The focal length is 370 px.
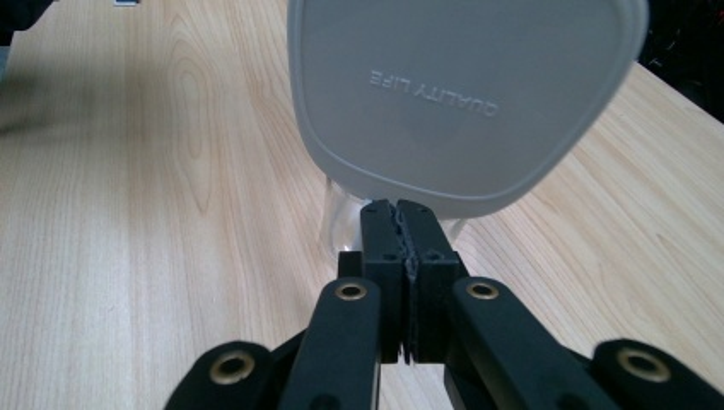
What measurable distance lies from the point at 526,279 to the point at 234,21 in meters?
0.353

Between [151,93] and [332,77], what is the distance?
23.8 centimetres

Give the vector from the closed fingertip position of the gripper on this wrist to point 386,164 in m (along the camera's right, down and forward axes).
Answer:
(0.001, -0.021, 0.026)

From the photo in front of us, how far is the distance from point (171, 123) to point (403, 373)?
235 mm

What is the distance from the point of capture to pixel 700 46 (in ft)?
5.449

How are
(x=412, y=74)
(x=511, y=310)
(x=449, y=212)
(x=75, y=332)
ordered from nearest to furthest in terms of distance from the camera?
(x=511, y=310) < (x=412, y=74) < (x=449, y=212) < (x=75, y=332)

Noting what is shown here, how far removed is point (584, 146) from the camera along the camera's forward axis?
0.319 m

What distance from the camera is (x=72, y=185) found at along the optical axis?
0.231m

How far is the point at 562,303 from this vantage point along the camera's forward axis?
222mm

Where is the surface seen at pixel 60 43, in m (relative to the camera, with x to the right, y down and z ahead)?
(-0.256, -0.137, 0.314)

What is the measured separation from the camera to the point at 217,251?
21.6 centimetres

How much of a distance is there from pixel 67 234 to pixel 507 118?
0.782ft

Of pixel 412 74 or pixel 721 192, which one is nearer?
pixel 412 74

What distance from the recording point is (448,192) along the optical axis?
14.3 cm

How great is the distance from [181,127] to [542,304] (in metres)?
0.272

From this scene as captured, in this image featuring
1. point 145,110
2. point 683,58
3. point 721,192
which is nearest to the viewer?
point 145,110

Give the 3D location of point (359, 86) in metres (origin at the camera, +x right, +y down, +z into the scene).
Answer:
(-0.001, -0.038, 0.120)

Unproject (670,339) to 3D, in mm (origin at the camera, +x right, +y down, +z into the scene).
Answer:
(181, 79, 216)

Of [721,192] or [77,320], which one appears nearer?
[77,320]

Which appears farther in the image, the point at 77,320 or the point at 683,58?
the point at 683,58

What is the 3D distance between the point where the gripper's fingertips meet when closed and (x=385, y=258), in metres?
0.032

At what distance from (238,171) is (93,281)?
0.104 m

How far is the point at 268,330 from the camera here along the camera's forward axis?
19.2 centimetres

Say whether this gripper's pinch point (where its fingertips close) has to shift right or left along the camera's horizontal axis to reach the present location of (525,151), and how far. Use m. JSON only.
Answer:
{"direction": "right", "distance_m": 0.046}

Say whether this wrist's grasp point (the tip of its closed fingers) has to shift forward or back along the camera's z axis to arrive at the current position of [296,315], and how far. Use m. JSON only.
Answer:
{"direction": "forward", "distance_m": 0.086}

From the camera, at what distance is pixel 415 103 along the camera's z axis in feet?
0.399

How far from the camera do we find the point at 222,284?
20.4 cm
